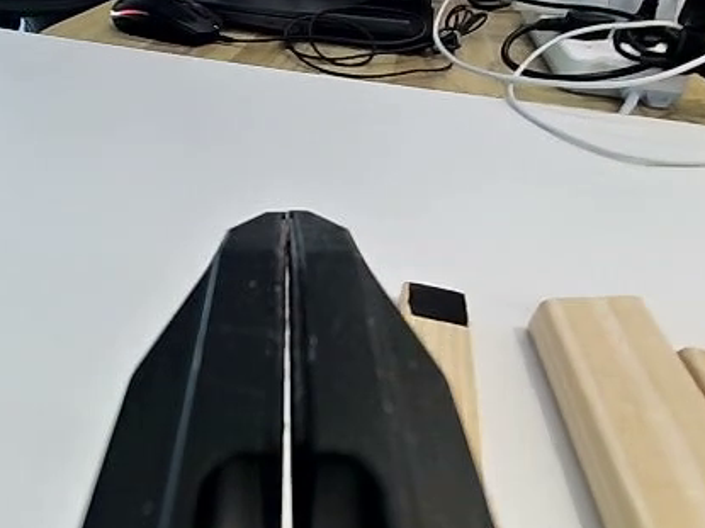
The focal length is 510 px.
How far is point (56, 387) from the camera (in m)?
0.18
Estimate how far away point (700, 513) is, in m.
0.13
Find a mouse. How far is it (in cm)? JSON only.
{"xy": [150, 12], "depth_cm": 50.4}
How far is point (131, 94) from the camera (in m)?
0.39
